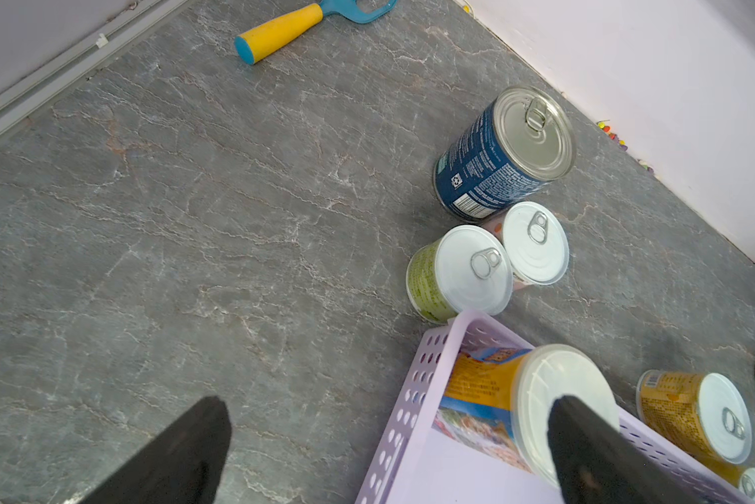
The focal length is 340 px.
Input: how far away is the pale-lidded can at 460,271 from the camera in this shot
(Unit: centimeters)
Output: 27.9
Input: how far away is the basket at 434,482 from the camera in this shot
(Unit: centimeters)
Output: 28.2
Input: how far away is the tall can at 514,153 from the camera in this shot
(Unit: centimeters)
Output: 27.2
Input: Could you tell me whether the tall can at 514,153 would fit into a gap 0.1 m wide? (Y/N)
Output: Y.
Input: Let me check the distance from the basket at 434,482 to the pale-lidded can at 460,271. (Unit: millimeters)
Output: 167
